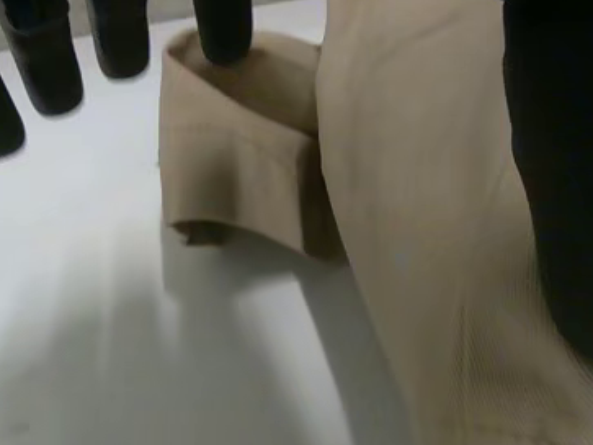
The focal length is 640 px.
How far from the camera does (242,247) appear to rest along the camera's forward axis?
256mm

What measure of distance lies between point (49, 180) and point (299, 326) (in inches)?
7.79

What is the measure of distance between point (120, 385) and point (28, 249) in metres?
0.110

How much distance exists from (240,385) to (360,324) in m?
0.045

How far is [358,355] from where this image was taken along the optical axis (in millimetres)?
193

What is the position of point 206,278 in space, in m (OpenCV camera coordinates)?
(-0.034, 0.021, 0.238)

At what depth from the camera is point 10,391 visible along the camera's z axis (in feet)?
0.620

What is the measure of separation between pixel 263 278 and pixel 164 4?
21.49 inches

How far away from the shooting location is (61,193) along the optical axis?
1.061ft

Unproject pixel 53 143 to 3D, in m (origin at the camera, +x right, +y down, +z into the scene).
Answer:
(-0.153, -0.050, 0.398)

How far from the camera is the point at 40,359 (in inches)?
7.97

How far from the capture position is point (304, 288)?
0.744 feet

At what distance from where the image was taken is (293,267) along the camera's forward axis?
0.240m

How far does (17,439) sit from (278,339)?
8.4 cm

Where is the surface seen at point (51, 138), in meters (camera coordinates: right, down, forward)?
(-0.157, -0.054, 0.405)

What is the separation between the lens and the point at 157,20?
2.313 ft

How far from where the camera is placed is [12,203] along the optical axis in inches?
12.56
